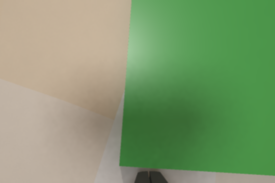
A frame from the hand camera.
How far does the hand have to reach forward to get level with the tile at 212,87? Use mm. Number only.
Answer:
11
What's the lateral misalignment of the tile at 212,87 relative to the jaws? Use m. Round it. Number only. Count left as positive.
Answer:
-0.03
